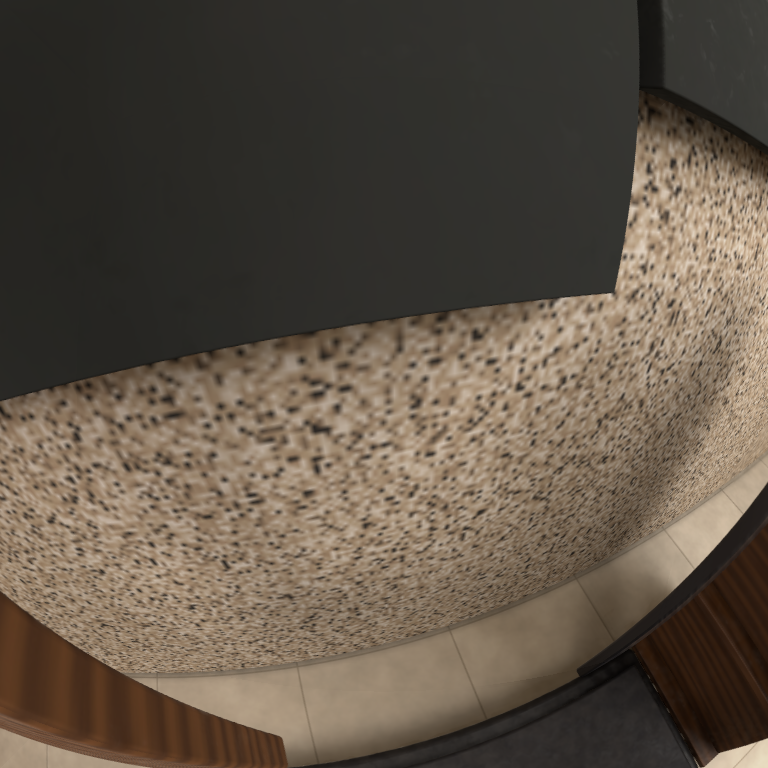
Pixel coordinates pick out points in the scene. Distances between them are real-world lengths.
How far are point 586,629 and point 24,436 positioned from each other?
1.830m

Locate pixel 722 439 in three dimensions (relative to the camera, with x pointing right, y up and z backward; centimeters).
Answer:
(143.8, -23.6, -121.5)

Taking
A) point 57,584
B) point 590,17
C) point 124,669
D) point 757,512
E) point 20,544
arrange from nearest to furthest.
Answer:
point 590,17
point 757,512
point 20,544
point 57,584
point 124,669

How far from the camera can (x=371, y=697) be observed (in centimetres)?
108.1

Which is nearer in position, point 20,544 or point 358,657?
point 20,544

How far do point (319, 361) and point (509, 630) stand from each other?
4.474ft

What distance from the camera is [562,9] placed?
0.796 ft

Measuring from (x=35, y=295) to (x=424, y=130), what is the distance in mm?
411

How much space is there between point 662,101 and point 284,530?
1038 millimetres

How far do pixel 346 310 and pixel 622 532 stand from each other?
1.539m

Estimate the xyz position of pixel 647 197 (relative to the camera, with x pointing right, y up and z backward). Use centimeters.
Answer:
(44.6, 31.6, -50.6)

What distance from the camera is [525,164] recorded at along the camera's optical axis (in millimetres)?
342

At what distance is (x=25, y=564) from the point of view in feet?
1.941

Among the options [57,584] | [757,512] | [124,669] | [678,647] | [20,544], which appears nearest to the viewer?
[757,512]

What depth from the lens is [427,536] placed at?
852 mm

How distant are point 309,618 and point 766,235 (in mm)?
1680

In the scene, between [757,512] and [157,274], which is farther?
[757,512]

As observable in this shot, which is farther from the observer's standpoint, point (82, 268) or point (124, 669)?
point (124, 669)

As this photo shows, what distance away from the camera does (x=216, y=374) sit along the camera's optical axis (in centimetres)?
49.3

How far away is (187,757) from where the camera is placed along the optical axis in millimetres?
208

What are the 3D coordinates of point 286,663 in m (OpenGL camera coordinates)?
(-0.367, -1.053, -1.183)

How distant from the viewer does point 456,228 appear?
36.7 centimetres

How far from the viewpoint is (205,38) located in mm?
207
